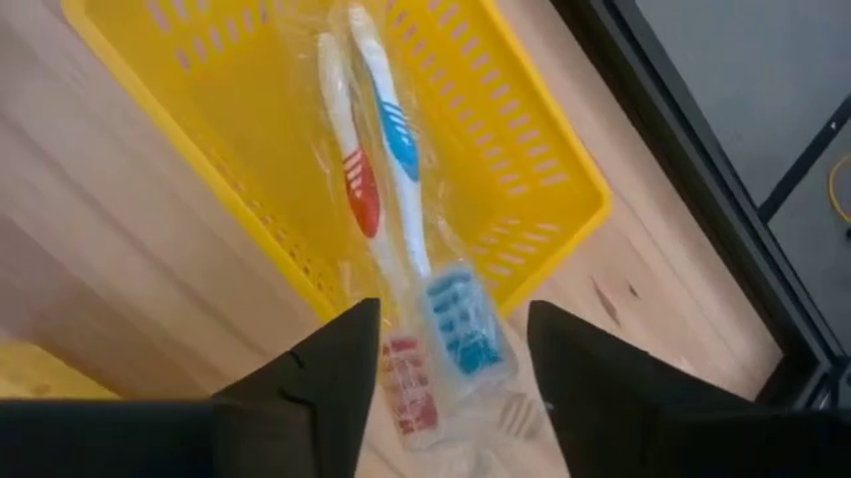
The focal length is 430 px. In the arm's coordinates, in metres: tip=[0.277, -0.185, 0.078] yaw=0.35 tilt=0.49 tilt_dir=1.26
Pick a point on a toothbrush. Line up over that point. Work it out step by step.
Toothbrush: at (406, 380)
Spot straight below the gripper: (429, 302)
Error right in the picture ~ -0.008 m
Error up in the picture ~ -0.023 m
Picture right, in the arm's axes = (cos(yaw), sin(yaw)) = (cos(0.35), sin(0.35)) = (0.939, 0.343)
Picture up, in the arm's axes = (-sin(yaw), cos(yaw)) = (-0.343, 0.939)
Move = error right * picture right + error up * picture up = -0.008 * (0.939, 0.343) + (-0.023) * (-0.343, 0.939) = (0.000, -0.024) m
New position = tip + move = (0.277, -0.185) + (0.000, -0.024) = (0.277, -0.209) m
Length of the move = sqrt(0.000**2 + (-0.024)**2) = 0.024 m
Lined up before moving (within 0.02 m)? 0.024 >= 0.02, so no
